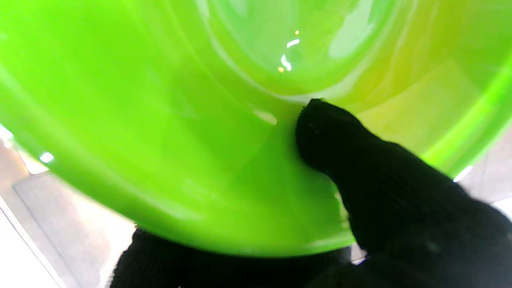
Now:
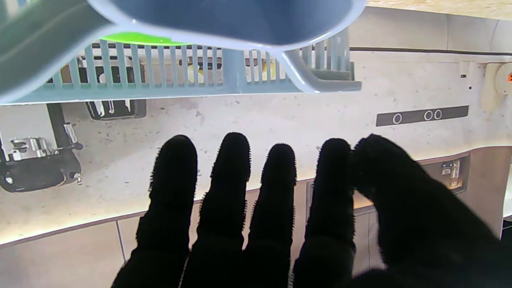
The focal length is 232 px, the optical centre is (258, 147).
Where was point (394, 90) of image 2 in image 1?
out of view
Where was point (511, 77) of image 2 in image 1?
out of view
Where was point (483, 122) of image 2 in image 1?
out of view
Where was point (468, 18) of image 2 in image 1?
out of view
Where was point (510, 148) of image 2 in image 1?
out of view
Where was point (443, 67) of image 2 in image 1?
out of view
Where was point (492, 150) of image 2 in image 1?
out of view
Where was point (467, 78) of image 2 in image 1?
out of view
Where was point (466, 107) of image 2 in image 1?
out of view
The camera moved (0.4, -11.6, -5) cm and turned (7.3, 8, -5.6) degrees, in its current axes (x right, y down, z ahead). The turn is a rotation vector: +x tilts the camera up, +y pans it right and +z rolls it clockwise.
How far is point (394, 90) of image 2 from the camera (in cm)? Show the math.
In image 1: out of view, so can't triangulate
Estimated depth ≈ 65.7 cm
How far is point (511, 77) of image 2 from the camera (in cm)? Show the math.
In image 1: out of view, so can't triangulate
Estimated depth ≈ 81.1 cm
